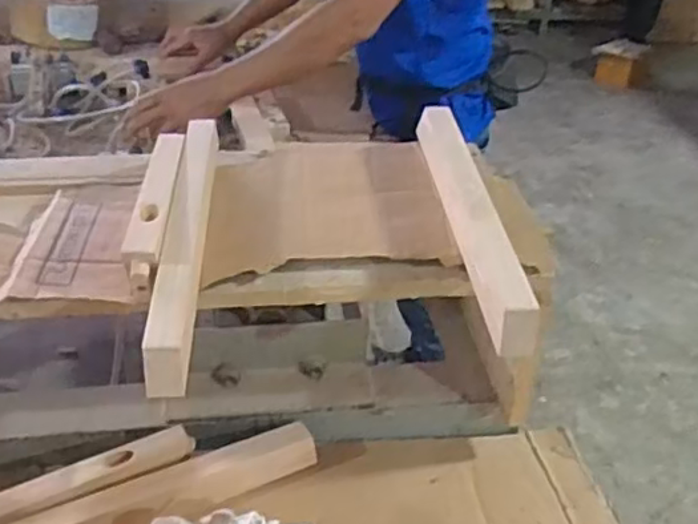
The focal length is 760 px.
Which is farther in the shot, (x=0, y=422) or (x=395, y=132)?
(x=395, y=132)

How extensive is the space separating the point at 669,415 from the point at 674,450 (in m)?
0.12

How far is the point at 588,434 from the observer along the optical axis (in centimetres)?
198.3

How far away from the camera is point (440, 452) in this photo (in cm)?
91.2

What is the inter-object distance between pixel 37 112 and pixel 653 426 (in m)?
1.69

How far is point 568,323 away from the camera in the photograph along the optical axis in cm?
237.5

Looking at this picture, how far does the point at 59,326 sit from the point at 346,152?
5.288ft

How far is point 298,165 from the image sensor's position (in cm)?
95.0

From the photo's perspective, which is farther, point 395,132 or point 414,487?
point 395,132

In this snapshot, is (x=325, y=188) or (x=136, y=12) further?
(x=136, y=12)

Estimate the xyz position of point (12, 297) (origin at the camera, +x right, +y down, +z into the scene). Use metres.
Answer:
(-0.310, 0.032, 0.694)

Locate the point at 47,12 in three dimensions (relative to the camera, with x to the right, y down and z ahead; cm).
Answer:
(-68.4, -56.5, 171.0)

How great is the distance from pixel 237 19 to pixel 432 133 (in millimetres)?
924

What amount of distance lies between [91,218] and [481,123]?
0.98 m

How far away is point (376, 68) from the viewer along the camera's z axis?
1.51 meters

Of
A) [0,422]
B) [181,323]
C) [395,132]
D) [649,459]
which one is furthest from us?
[649,459]

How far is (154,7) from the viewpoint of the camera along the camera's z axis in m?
2.01

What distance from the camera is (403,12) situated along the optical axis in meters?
1.37

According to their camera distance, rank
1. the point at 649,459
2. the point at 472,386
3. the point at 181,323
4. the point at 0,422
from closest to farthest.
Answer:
the point at 181,323, the point at 0,422, the point at 472,386, the point at 649,459

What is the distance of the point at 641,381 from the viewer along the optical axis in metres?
2.21

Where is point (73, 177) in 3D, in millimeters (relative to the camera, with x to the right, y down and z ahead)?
(-347, -106, 952)

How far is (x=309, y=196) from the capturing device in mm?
873

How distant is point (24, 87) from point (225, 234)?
109.1 cm
